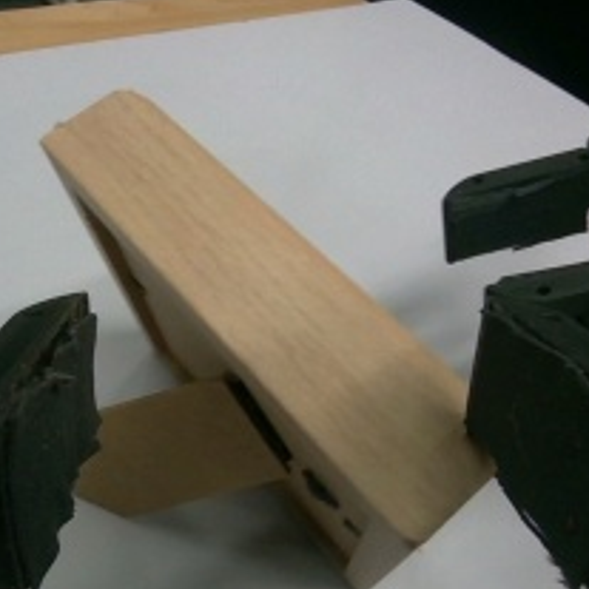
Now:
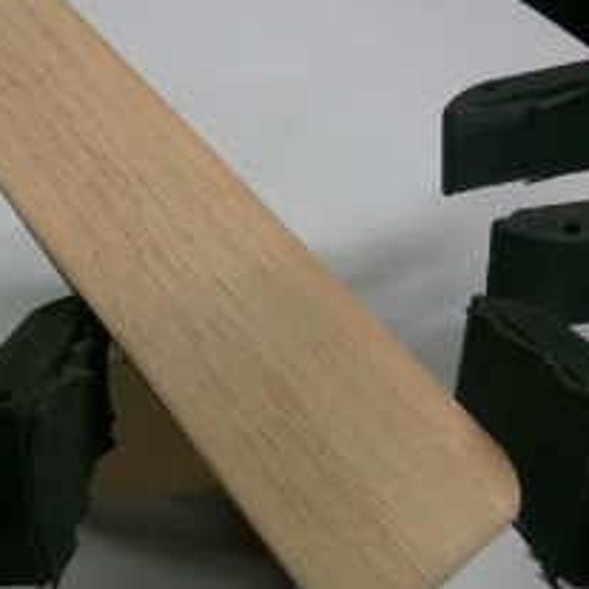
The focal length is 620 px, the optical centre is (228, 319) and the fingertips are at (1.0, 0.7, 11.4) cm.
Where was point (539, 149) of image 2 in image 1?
[520, 225]
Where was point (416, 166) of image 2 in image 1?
[427, 220]
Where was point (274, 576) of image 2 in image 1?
[327, 563]
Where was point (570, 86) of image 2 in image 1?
[541, 178]
